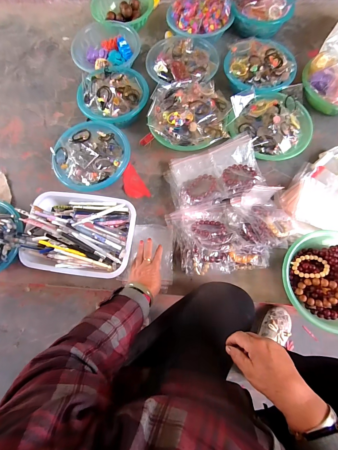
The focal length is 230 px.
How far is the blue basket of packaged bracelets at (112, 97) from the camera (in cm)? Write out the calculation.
Endpoints: (76, 97), (148, 97)
Physical size ≈ 23.9 cm
Size in pixels = 148 - 76 = 72 px
Distance = focal length · physical size / size in pixels = 230 · 23.9 / 72 = 76.3 cm
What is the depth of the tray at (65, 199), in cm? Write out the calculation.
Endpoints: (19, 248), (127, 266)
Physical size ≈ 29.1 cm
Size in pixels = √((127 - 19)² + (266 - 248)²) = 109 px
Distance = focal length · physical size / size in pixels = 230 · 29.1 / 109 = 61.4 cm
